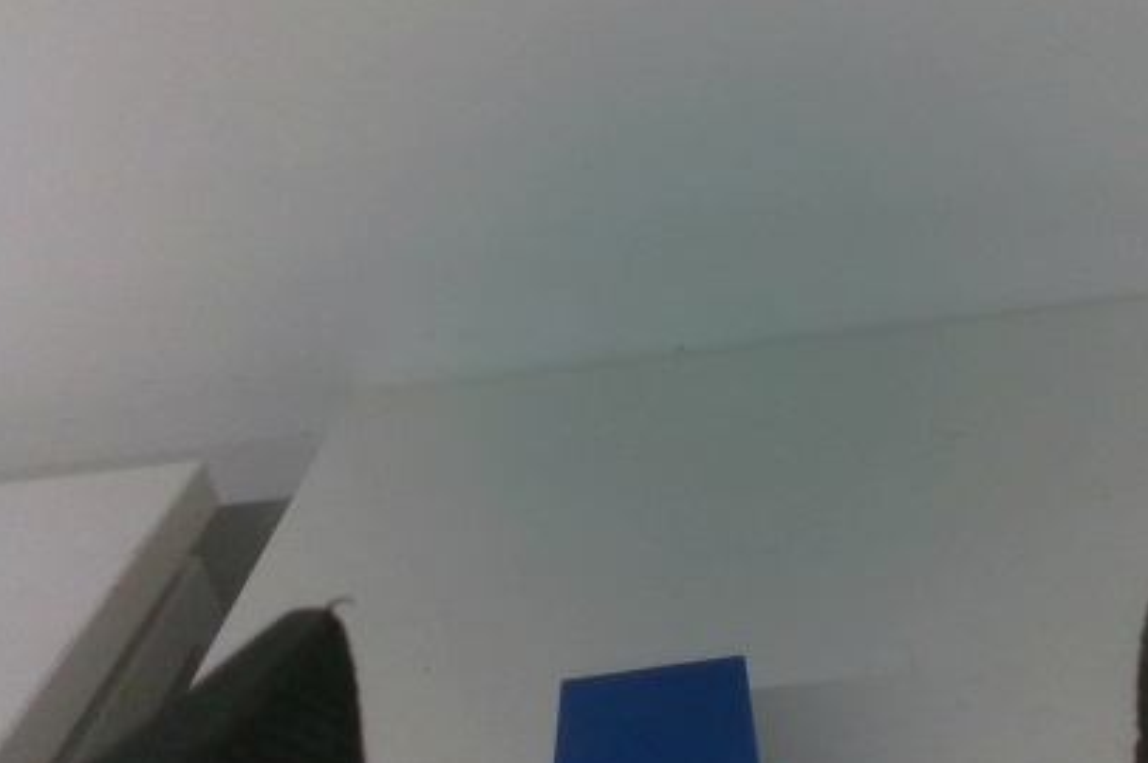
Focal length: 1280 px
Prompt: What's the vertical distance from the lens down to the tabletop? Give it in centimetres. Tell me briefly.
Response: It's 26.9 cm up.

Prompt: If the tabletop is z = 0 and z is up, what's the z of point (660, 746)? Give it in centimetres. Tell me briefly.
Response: It's 5.3 cm up.

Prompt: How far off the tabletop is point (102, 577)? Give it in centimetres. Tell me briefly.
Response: It's 0.0 cm up.

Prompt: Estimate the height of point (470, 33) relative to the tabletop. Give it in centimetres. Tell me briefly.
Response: It's 17.5 cm up.

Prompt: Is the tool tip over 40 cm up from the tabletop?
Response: no

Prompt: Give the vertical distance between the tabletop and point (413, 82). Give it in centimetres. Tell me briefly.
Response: It's 15.6 cm up.

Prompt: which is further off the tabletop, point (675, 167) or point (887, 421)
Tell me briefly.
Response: Point (675, 167) is higher.

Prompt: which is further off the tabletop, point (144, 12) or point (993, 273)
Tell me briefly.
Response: It's point (144, 12).

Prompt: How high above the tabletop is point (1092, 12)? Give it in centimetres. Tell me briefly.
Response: Its height is 14.5 cm.

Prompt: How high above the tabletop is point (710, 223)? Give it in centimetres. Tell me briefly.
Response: It's 7.0 cm up.

